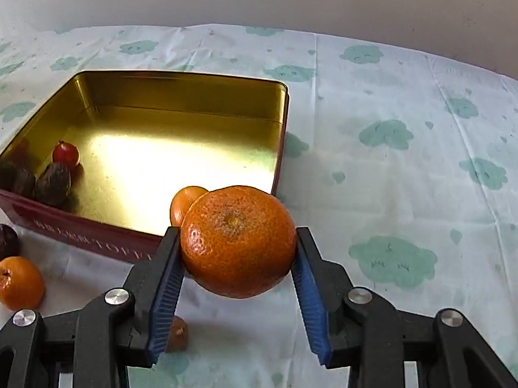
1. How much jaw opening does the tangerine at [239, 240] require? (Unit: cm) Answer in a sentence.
The true width of the tangerine at [239, 240] is 4.0 centimeters.
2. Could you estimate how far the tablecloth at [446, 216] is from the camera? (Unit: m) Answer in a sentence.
The distance between the lens and the tablecloth at [446, 216] is 0.231 meters.
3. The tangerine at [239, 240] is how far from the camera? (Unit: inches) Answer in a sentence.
The camera sees the tangerine at [239, 240] at a depth of 3.9 inches.
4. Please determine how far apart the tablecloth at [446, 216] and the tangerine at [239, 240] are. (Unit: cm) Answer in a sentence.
Measured point to point, the tablecloth at [446, 216] and the tangerine at [239, 240] are 22.5 centimeters apart.
